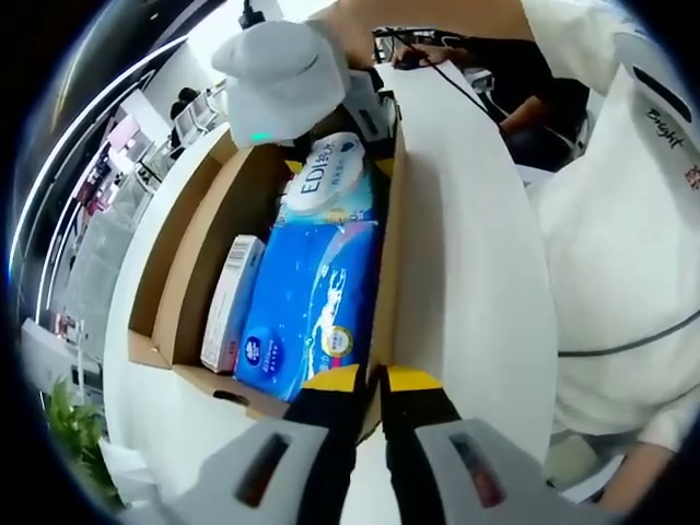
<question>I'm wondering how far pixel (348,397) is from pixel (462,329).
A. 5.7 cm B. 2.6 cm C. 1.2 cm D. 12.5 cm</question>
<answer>D</answer>
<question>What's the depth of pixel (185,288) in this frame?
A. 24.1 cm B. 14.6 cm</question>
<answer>B</answer>
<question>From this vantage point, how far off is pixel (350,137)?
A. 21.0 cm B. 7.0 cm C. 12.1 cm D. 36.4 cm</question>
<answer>A</answer>
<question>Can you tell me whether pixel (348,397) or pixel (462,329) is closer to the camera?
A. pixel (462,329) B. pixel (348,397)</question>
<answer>B</answer>
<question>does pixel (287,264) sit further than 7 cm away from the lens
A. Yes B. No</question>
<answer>A</answer>
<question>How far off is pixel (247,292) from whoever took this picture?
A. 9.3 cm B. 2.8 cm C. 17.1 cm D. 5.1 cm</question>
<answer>C</answer>
